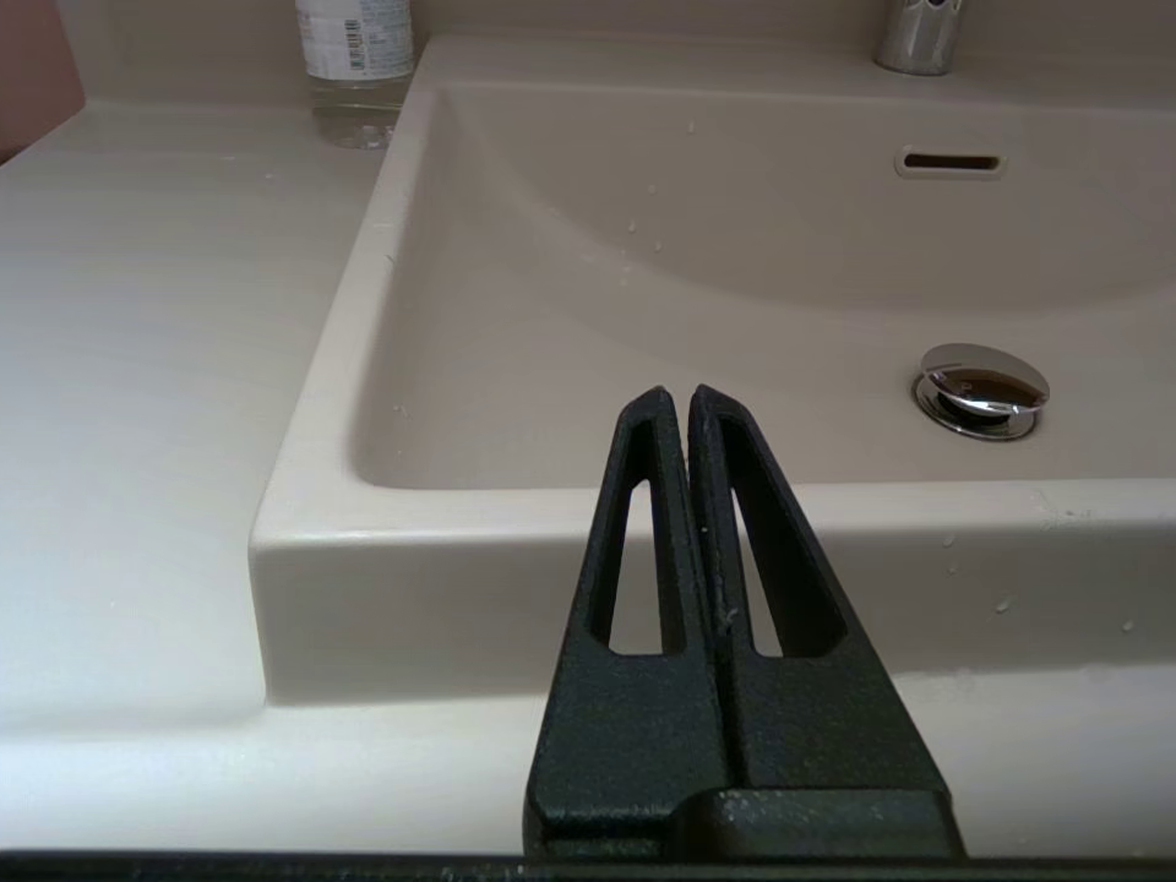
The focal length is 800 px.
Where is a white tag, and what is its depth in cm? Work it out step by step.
Position in the image: (355, 56)
Edge pixels: (303, 40), (412, 40)
Size in pixels = 412 - 303 = 109 px
Real size ≈ 6.1 cm
Distance from the camera = focal length × real size / size in pixels = 800 × 6.1 / 109 = 44.8 cm
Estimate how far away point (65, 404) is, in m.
0.30
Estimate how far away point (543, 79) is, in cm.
44.2
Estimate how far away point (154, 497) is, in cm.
26.4
